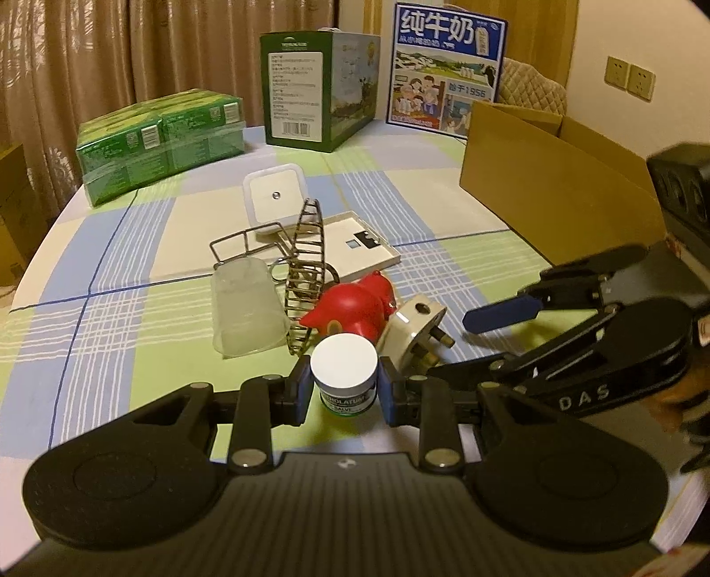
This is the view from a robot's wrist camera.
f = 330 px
Is the white square light @ (275, 195) located more distant from the camera compared to the adapter @ (420, 324)? Write 1 for yes and 0 for no.
Answer: 1
What distance separates the open cardboard box @ (555, 191) from the camera, in centimeters? Leave out the unit.
Answer: 28.3
is the camera less than 9.3 centimeters away from the red toy @ (355, 311)
Write 1 for yes and 0 for no.
Answer: 0
How far from the camera would you say the point at (115, 88) is, in centimeters? Leave out the unit.
Answer: 97.7
Which is the far one, the small white-lidded salve jar @ (344, 362) or the point at (74, 191)?
Answer: point at (74, 191)
What's the depth of the point at (356, 456) in this frame, in centimeters? Leave out the unit.
Answer: 6.2
Please report the distance between the lens and the point at (481, 192). Use centimeters. Leave out the unit.
Answer: 40.1
